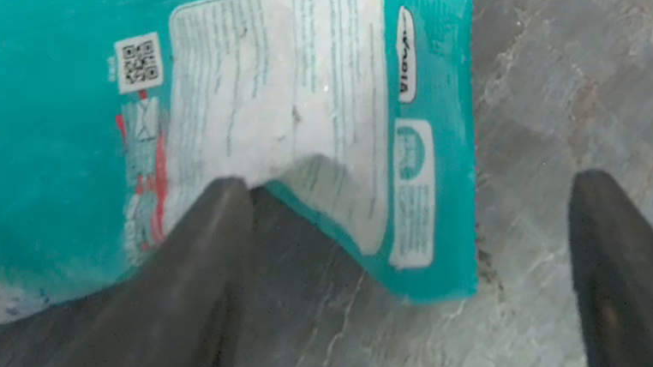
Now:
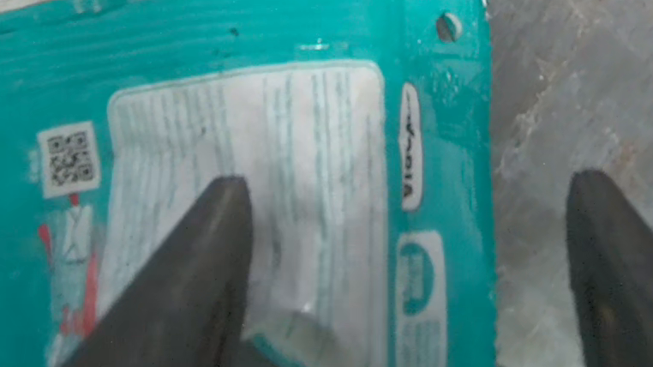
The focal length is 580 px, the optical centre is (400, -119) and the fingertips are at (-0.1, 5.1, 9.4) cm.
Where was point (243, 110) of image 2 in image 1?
[277, 11]
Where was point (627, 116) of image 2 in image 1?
[590, 54]
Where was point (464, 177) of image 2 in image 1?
[450, 86]
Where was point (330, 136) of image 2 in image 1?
[342, 34]
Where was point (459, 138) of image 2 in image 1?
[446, 54]
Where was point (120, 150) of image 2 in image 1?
[178, 53]
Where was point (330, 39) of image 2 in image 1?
out of view
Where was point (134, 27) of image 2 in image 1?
out of view
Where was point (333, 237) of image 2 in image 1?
[344, 104]
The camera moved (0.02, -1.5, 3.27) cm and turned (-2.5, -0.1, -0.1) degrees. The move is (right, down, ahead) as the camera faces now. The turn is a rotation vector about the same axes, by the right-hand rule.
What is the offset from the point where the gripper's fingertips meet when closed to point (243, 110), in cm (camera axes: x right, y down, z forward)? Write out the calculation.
In image 1: (277, 11)
Lens distortion: small
Corrected for the turn = (277, 11) rotated by (2.5, 0.1, 0.1) degrees = (279, -16)
Parallax in y = -16 − 110 = -126 px
Pixels from centre = -16 − (-119) = 103 px
Depth = (focal length × move down − pixels from centre × move ahead) ÷ parallax = (580 × (-1.5) − 103 × 3.27) ÷ (-126) = (-870 − 336.81) ÷ (-126) = -1206.81 ÷ (-126) = 9.6 cm
Right of the camera ≈ -2.6 cm
Down from the camera ≈ 3.5 cm
From the fingertips = (right, down, depth) − fingertips = (-2.6, 3.5, 9.6) − (-0.1, 5.1, 9.4) = (-2.5, -1.6, 0.2) cm
Between the fingers? maybe
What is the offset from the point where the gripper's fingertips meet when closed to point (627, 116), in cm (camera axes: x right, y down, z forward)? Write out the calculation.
In image 1: (590, 54)
Lens distortion: small
Corrected for the turn = (590, 54) rotated by (2.5, 0.1, 0.1) degrees = (589, 27)
Parallax in y = 27 − 116 = -89 px
Pixels from centre = 27 − (-119) = 146 px
Depth = (focal length × move down − pixels from centre × move ahead) ÷ parallax = (580 × (-1.5) − 146 × 3.27) ÷ (-89) = (-870 − 477.42) ÷ (-89) = -1347.42 ÷ (-89) = 15.1 cm
Right of the camera ≈ 5.9 cm
Down from the camera ≈ 5.8 cm
From the fingertips = (right, down, depth) − fingertips = (5.9, 5.8, 15.1) − (-0.1, 5.1, 9.4) = (6.0, 0.7, 5.7) cm
Between the fingers? no
